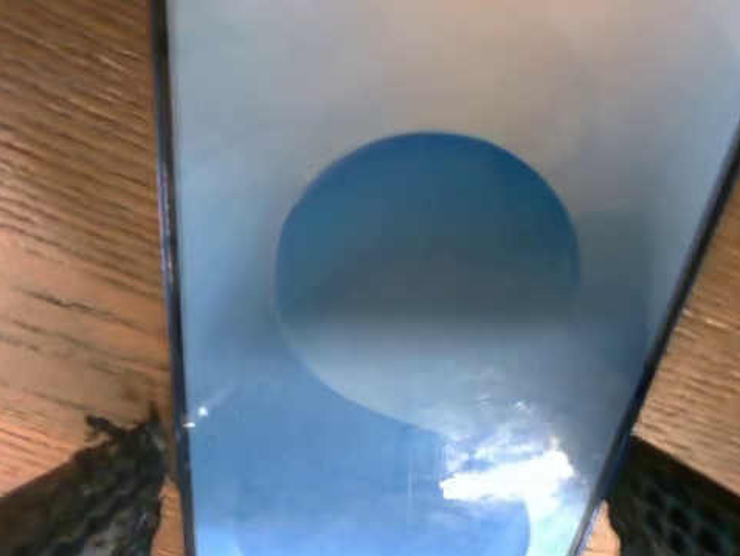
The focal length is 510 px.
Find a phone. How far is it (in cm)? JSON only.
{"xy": [450, 162], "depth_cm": 7.2}
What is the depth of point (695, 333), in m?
0.089
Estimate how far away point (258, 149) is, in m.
0.072
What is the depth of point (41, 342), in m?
0.089
